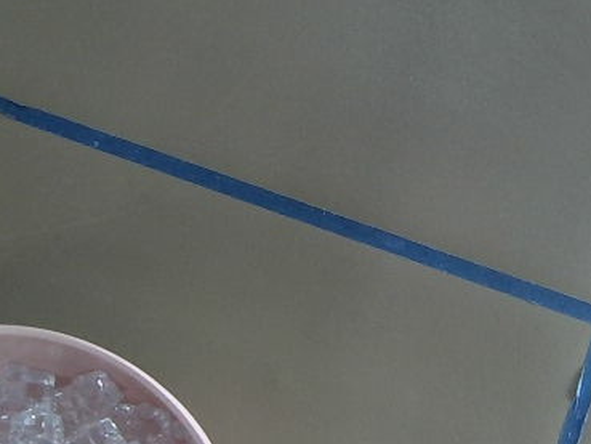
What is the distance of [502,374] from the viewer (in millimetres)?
378

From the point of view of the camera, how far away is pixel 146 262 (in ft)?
1.319

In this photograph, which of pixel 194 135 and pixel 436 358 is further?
pixel 194 135

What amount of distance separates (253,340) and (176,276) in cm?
5.3

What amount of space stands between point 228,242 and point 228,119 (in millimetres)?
67

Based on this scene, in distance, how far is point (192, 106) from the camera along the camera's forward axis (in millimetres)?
413

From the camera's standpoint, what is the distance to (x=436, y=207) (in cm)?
39.4

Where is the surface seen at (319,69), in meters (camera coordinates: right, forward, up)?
(0.014, 0.411, 0.083)

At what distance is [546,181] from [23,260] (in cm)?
28.2

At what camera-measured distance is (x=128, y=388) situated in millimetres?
346

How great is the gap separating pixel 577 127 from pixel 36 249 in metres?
0.298

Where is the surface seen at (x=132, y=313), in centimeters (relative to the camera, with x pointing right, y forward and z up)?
(-8.5, 39.9, -4.8)

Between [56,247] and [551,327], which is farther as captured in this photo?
[56,247]

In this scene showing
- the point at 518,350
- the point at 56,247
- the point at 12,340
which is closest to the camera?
the point at 12,340

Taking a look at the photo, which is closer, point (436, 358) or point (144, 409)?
point (144, 409)

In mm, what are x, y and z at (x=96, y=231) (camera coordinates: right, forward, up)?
(-105, 407, -6)

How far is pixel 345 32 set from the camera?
0.413 m

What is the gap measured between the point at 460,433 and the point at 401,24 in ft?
0.733

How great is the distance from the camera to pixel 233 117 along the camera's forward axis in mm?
410

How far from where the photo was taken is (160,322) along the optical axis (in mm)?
397

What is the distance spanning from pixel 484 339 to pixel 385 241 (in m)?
0.074

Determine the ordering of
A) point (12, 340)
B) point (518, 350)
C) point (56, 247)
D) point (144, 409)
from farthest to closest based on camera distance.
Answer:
1. point (56, 247)
2. point (518, 350)
3. point (144, 409)
4. point (12, 340)

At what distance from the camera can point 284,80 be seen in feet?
1.349
